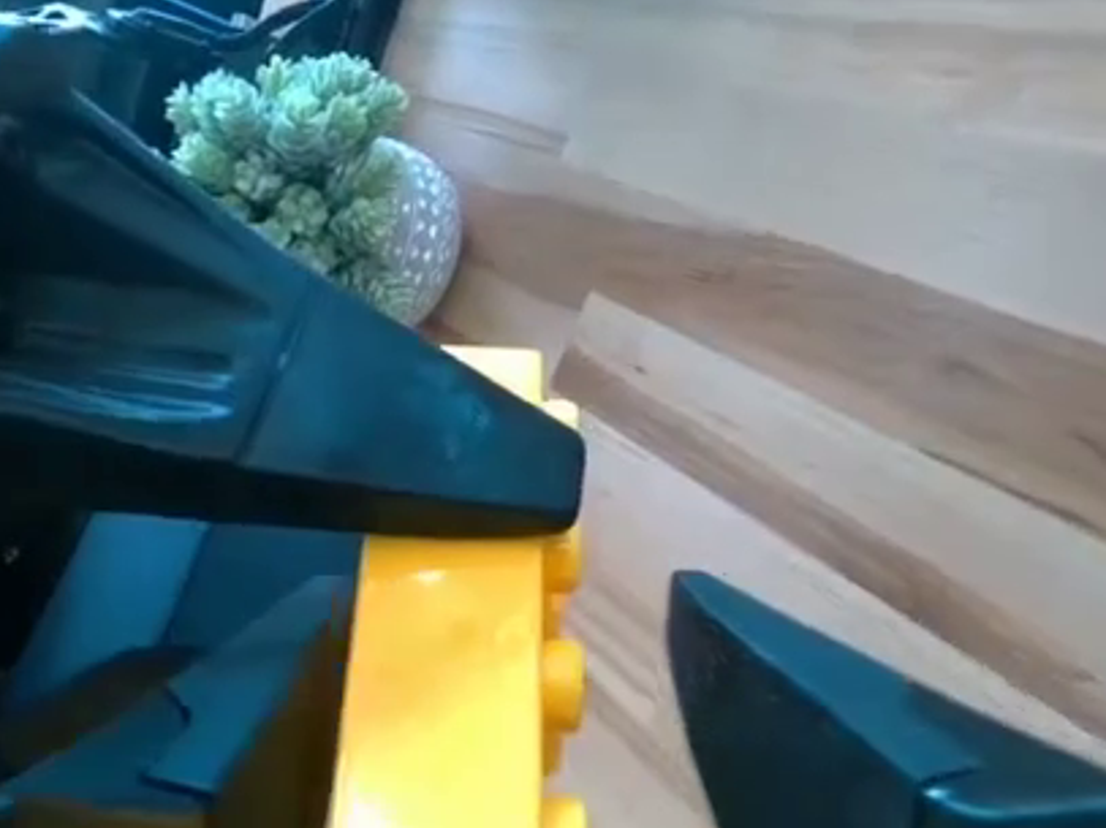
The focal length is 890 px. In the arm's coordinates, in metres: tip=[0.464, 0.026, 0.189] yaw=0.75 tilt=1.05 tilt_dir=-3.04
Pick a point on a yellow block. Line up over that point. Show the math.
Yellow block: pixel (447, 742)
Spot straight below the gripper: (1096, 623)
Error right in the image ~ 0.014 m (measured in the arm's xy plane; from this camera angle, the point appears left of the landing spot)
Error up in the image ~ -0.013 m
Image right, in the arm's axes = (cos(yaw), sin(yaw)) = (cos(0.75), sin(0.75)) = (0.732, 0.682)
Image up, in the arm's axes = (-sin(yaw), cos(yaw)) = (-0.682, 0.732)
Move = error right * image right + error up * image up = 0.014 * (0.732, 0.682) + (-0.013) * (-0.682, 0.732) = (0.019, 0.000) m
Goal = tip + move = (0.464, 0.026) + (0.019, 0.000) = (0.483, 0.026) m
Length of the move = sqrt(0.019**2 + 0.000**2) = 0.019 m
Lined up already (within 0.02 m)? 0.019 < 0.02, so yes
